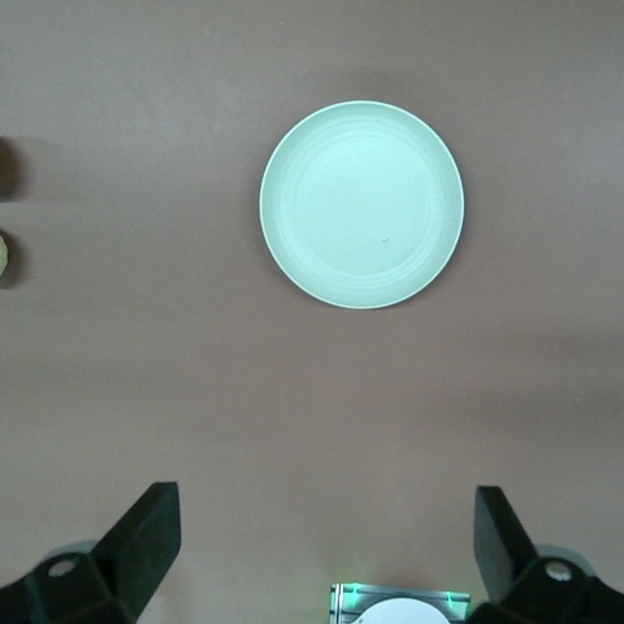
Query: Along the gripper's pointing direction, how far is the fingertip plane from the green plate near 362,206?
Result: 424 mm
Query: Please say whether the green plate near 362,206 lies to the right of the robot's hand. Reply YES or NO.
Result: YES
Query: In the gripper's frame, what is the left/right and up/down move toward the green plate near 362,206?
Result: right 12 mm / up 134 mm
